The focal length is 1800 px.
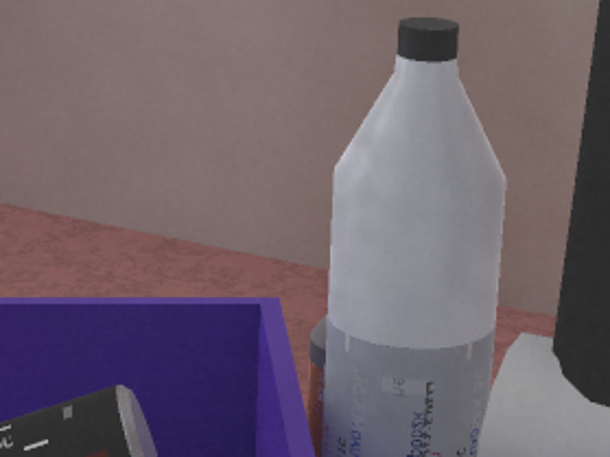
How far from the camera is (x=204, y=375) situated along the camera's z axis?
1.06 meters

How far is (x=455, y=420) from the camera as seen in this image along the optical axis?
0.92 m

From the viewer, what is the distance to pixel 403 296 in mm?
894

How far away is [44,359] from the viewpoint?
3.432 ft

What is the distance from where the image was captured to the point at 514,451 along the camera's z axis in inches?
31.18

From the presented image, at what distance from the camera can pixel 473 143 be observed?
892 millimetres
